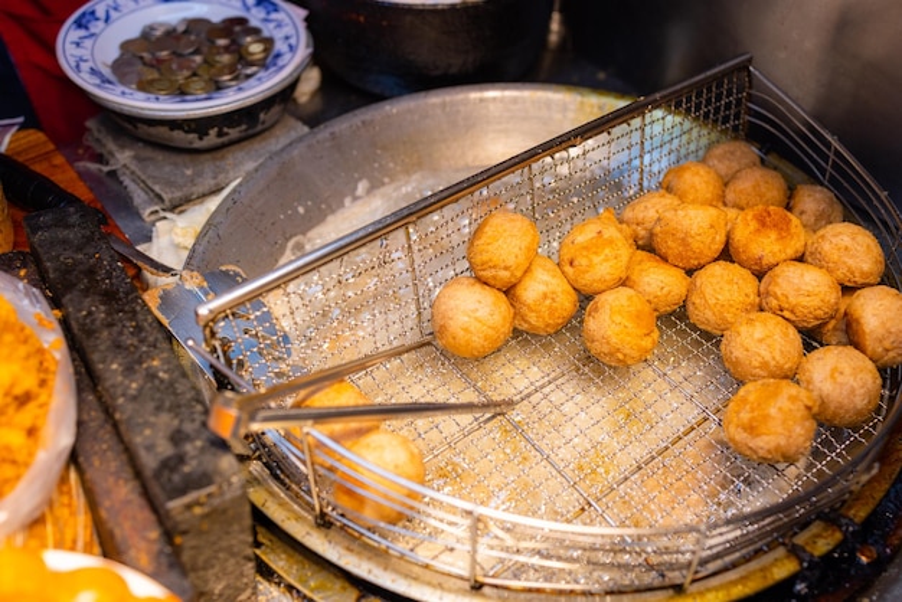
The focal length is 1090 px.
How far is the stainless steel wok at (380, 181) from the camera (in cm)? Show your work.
Edges: (185, 267), (573, 86)
Actual size: about 37.2 cm
Size in pixels = sqrt((573 - 185)^2 + (267 - 86)^2) = 428 px
Depth = focal length * actual size / size in pixels = 1090 * 37.2 / 428 = 94.7 cm
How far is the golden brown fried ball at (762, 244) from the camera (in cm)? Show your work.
Edges: (728, 238), (807, 238)
Actual size: about 5.5 cm
Size in pixels = 807 - 728 = 79 px
Depth = focal length * actual size / size in pixels = 1090 * 5.5 / 79 = 75.9 cm
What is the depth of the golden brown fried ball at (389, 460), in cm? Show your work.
Edges: (383, 428), (383, 522)
Actual size: about 5.6 cm
Size in pixels = 522 - 428 = 94 px
Depth = focal length * actual size / size in pixels = 1090 * 5.6 / 94 = 64.9 cm
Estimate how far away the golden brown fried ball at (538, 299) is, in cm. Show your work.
Edges: (560, 271), (515, 328)
Actual size: about 5.0 cm
Size in pixels = sqrt((560 - 515)^2 + (328 - 271)^2) = 73 px
Depth = focal length * actual size / size in pixels = 1090 * 5.0 / 73 = 74.7 cm
